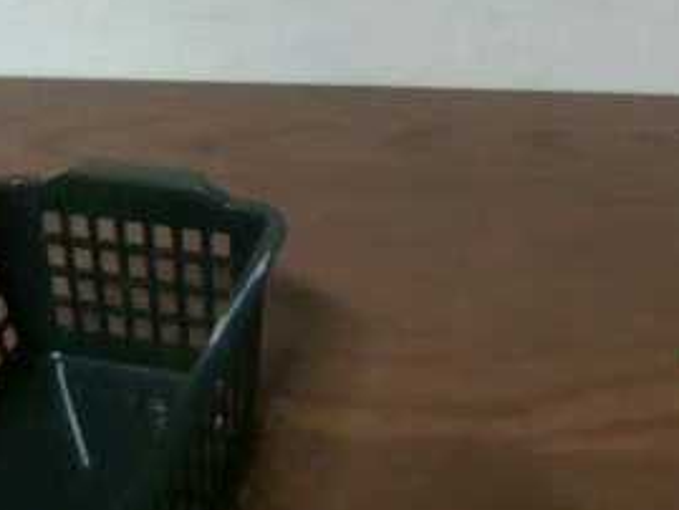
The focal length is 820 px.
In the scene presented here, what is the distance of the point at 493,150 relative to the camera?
0.53 metres

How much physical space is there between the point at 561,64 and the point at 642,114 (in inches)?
2.67

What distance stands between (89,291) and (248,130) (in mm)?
225

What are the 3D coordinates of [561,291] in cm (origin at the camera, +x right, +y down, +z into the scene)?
(11.0, 1.8, 40.7)

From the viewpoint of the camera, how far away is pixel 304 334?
379mm

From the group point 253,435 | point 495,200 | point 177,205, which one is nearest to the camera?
point 177,205

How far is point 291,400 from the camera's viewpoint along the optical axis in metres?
0.35

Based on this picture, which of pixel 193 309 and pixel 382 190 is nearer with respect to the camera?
pixel 193 309

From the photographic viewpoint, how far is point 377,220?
1.507 feet

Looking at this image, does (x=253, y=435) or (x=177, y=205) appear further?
(x=253, y=435)

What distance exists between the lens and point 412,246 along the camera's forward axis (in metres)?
0.44

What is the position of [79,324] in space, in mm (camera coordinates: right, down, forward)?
(-110, 29, 351)

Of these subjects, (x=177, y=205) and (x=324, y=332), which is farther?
(x=324, y=332)

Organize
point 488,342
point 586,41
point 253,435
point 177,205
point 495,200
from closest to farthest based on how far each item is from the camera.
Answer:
point 177,205 < point 253,435 < point 488,342 < point 495,200 < point 586,41

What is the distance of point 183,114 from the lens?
571mm

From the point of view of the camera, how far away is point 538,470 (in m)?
0.32

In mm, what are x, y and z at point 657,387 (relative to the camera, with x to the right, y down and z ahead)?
(135, 56, 352)

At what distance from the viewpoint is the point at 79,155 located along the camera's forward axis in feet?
1.71

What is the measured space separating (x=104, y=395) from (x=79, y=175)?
3.67 inches

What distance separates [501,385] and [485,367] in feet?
0.04

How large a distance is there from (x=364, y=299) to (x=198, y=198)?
12.8 cm

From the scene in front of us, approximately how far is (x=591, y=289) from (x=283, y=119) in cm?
25.2

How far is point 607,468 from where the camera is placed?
0.32 metres
